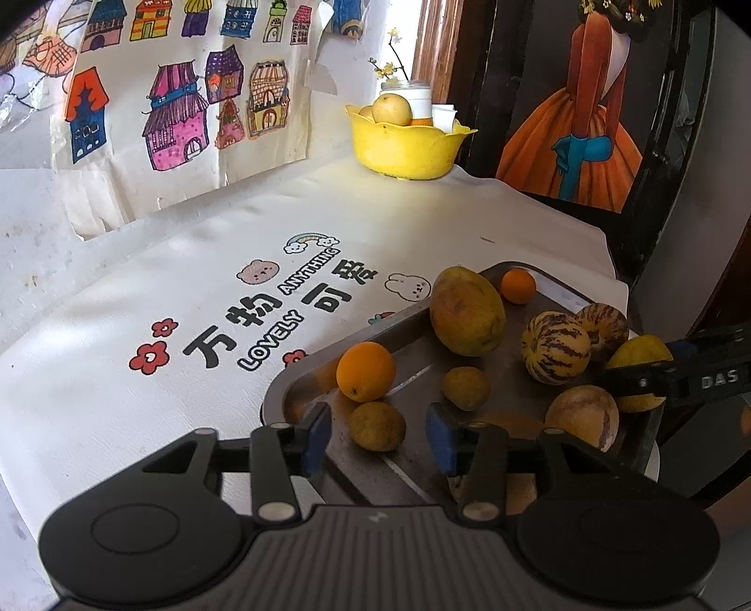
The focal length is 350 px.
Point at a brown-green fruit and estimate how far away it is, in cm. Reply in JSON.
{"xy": [378, 426], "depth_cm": 17.3}
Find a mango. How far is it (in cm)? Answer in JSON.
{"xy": [467, 317], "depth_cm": 21.8}
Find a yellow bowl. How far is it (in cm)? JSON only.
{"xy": [404, 146], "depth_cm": 45.9}
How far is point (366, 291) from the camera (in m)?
0.293
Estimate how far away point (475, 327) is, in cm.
21.6
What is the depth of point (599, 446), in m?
0.160
